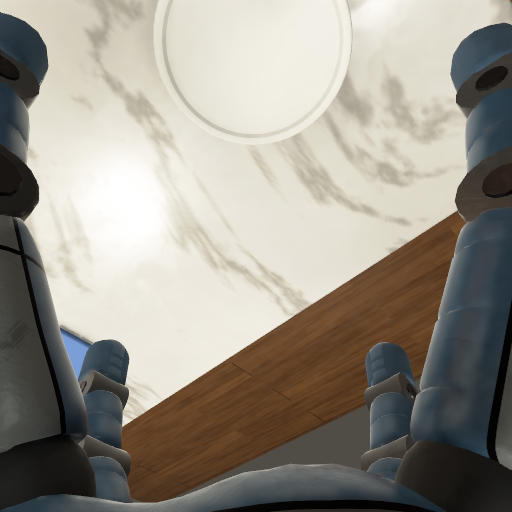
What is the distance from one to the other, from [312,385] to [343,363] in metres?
0.214

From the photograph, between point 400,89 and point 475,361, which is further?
point 400,89

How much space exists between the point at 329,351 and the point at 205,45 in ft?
5.929

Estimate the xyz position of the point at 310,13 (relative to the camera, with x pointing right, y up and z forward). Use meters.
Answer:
(0.029, 0.127, 0.221)

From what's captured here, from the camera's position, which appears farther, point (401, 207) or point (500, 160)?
point (401, 207)

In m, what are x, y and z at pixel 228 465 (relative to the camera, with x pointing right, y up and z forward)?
(-0.167, -1.270, 2.559)

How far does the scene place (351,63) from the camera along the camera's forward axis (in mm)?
304

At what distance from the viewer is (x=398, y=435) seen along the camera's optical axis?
0.118 m

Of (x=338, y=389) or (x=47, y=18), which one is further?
(x=338, y=389)

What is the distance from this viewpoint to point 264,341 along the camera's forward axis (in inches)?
73.61

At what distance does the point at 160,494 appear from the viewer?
2.796 metres

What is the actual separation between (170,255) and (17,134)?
13.58 inches

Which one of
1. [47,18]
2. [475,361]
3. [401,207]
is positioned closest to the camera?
[475,361]

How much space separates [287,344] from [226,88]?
1.718 meters

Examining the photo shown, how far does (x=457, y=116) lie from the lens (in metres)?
0.329

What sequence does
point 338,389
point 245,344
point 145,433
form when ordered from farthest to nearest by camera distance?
point 145,433 → point 338,389 → point 245,344

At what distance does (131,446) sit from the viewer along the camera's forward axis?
7.926 ft

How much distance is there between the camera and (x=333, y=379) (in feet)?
6.698

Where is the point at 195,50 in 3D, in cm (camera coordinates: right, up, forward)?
(-3.3, 11.3, 23.1)

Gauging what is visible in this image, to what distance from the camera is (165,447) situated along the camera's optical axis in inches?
95.47

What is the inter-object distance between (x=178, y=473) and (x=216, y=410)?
0.741 meters

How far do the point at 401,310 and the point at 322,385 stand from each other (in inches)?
23.09

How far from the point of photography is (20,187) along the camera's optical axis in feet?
0.201
